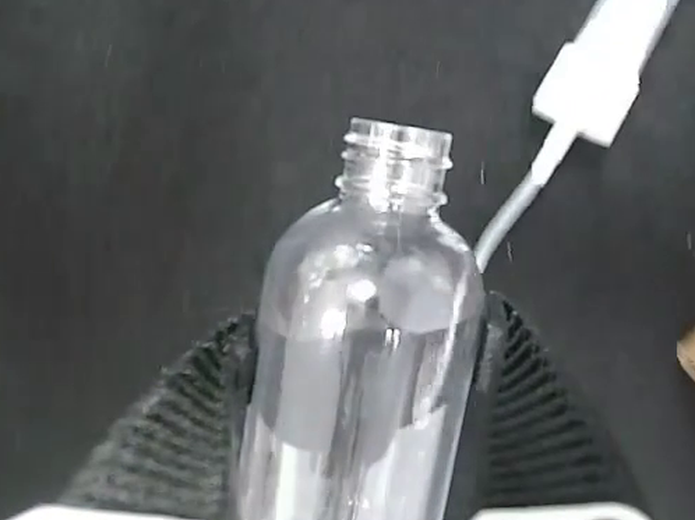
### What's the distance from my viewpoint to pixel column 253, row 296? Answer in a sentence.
It's 8.1 inches away.

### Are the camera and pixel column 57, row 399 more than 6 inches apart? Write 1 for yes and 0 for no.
1

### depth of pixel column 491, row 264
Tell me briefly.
Around 7.8 inches.

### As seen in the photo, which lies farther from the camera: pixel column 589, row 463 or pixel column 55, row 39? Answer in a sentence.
Pixel column 55, row 39 is further.

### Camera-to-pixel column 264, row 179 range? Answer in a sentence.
I'd say 7.7 inches.

